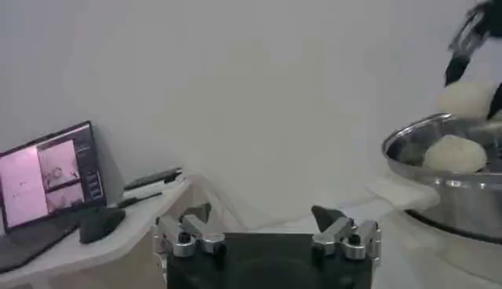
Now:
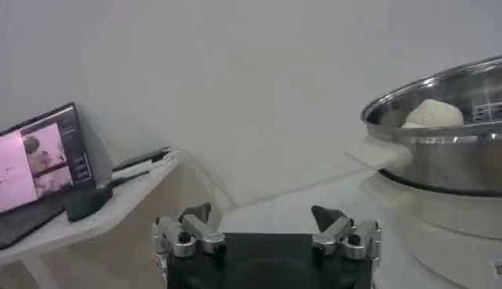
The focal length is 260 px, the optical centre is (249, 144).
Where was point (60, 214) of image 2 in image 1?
[71, 233]
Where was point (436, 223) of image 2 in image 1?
[464, 268]
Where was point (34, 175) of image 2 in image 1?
[47, 190]
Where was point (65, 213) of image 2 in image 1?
[77, 233]
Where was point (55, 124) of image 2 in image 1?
[71, 141]
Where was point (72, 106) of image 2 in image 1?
[88, 124]
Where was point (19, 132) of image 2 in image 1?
[35, 147]
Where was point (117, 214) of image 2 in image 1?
[130, 239]
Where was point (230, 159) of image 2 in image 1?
[241, 182]
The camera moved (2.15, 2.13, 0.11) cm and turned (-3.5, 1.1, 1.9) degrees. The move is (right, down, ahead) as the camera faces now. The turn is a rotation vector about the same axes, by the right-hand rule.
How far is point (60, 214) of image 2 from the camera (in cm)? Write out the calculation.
Match in image 1: (71, 233)
Lens distortion: small
Corrected for the turn = (71, 233) rotated by (3.5, -1.1, -1.9) degrees = (70, 222)
Shift in x = 70 − 60 = 10 px
Pixels from centre = 70 − 249 = -179 px
Depth = (focal length × move right − pixels from centre × move ahead) ÷ shift = (260 × 2.15 − (-179) × 0.11) ÷ 10 = (559 − (-19.69)) ÷ 10 = 578.69 ÷ 10 = 57.9 cm
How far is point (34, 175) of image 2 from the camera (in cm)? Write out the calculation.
Match in image 1: (47, 190)
Lens distortion: small
Corrected for the turn = (47, 190) rotated by (3.5, -1.1, -1.9) degrees = (42, 181)
Shift in x = 42 − 34 = 8 px, too small to triangulate
Depth ≈ 76.8 cm
